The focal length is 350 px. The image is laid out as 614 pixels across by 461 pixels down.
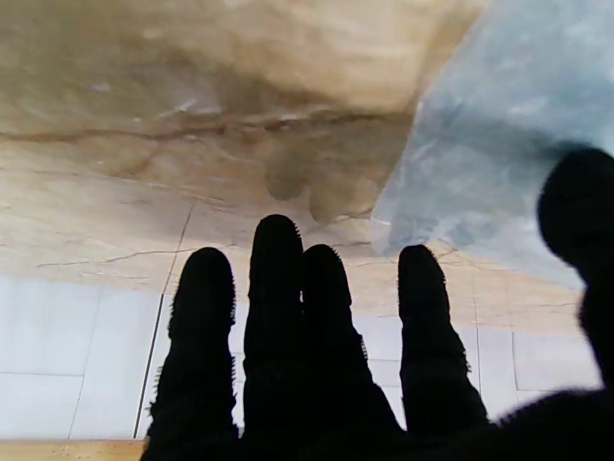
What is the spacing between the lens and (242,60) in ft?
0.235

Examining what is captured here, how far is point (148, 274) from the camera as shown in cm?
26.8

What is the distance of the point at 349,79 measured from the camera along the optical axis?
0.072 meters

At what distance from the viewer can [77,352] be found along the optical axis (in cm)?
33.2

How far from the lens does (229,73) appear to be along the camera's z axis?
0.075 m

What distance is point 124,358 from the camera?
337 millimetres

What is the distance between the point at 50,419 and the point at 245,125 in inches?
13.91

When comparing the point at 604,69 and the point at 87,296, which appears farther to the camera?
the point at 87,296

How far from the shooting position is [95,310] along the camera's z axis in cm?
34.2

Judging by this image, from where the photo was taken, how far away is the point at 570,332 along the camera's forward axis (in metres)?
0.368

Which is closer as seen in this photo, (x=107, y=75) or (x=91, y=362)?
(x=107, y=75)

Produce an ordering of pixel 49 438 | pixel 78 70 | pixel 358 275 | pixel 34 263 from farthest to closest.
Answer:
pixel 49 438, pixel 34 263, pixel 358 275, pixel 78 70

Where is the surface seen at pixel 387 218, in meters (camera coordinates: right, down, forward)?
(0.032, -0.005, 0.134)

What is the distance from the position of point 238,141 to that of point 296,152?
16 mm

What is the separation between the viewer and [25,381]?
320 millimetres

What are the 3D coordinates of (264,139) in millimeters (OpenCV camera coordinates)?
(-11, -24, 96)

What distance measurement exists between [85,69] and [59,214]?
0.359 feet

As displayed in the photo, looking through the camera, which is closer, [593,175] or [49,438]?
[593,175]

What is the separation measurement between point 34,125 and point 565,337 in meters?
0.529

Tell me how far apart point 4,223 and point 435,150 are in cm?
20.9

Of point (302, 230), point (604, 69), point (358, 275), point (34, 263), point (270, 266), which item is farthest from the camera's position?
point (34, 263)

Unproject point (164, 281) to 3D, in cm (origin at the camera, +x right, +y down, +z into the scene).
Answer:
(-10.9, 3.9, 28.4)

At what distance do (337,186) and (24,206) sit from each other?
0.139 m
